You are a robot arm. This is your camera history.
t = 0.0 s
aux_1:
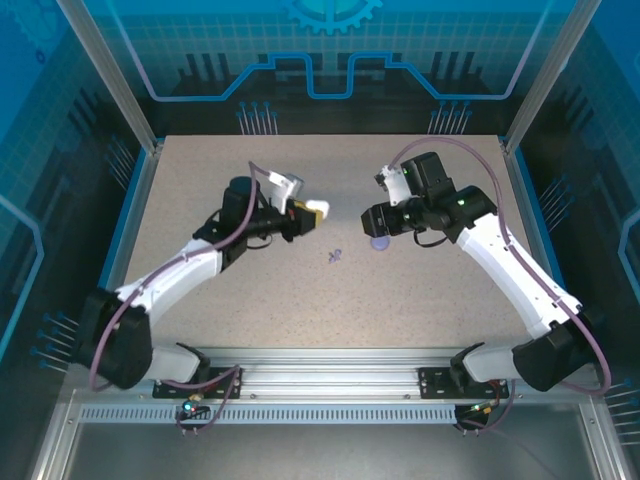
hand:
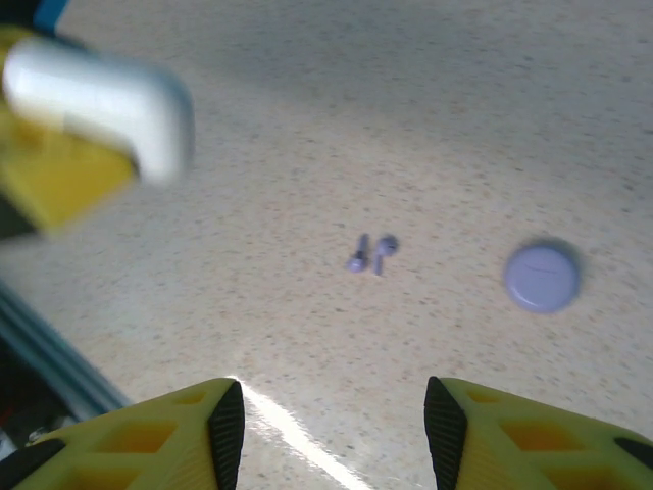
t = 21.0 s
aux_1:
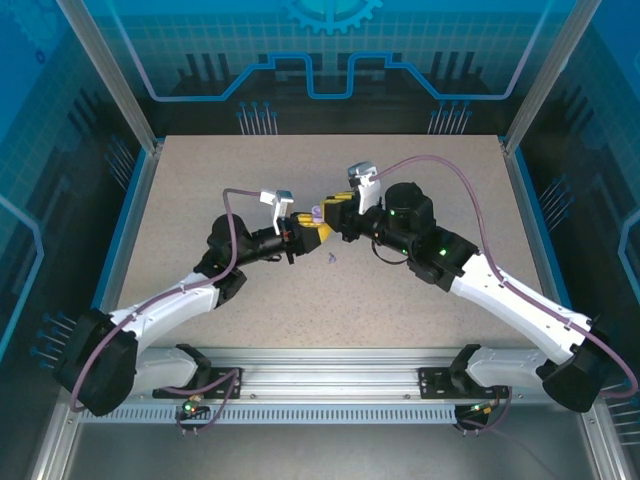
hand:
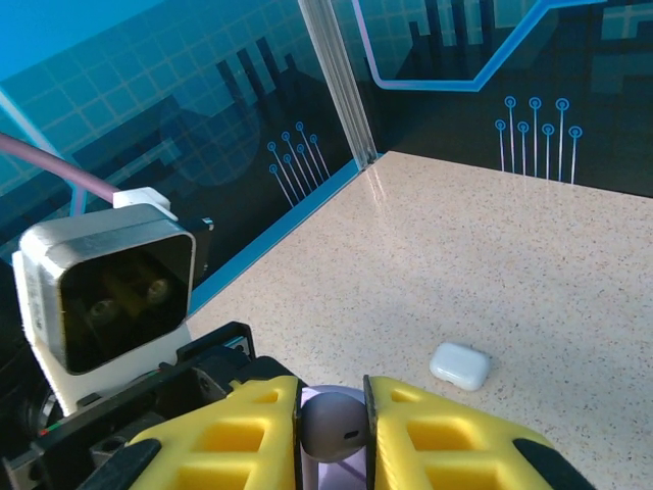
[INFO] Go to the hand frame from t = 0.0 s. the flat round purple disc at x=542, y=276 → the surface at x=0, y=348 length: 0.586m
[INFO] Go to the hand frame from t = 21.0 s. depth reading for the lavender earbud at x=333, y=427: 0.082m
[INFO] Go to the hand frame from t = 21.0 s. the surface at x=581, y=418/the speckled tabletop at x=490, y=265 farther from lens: the speckled tabletop at x=490, y=265
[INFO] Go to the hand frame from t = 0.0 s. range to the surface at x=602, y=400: 0.270m
